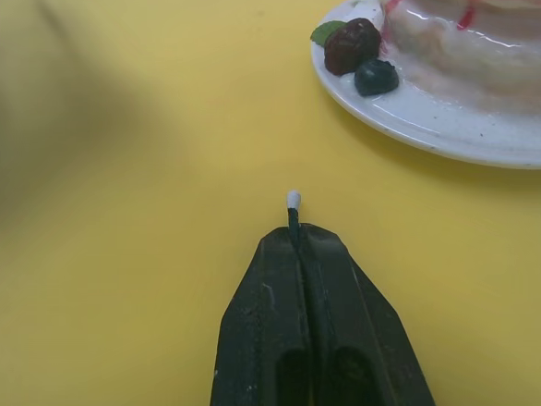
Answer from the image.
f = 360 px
Comparing the surface at (308,231) and the surface at (247,299), the more distant object is the surface at (308,231).
From the lens, the surface at (335,139) is about 12.5 cm away.
The z-distance from the camera to the surface at (485,138) is 10.3 cm.
Measured from the camera, the surface at (400,341) is 6.3 cm away.
The surface at (442,212) is at a depth of 10.5 cm.
Along the camera's viewing axis, the surface at (132,226) is 10.4 cm out.
